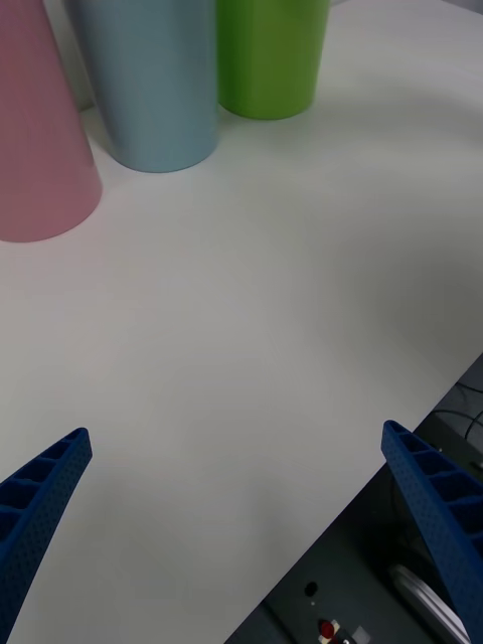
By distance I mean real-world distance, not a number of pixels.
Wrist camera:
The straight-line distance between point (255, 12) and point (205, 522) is 53.3 cm.
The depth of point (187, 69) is 41.0 cm.
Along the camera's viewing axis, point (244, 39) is 48.3 cm out.
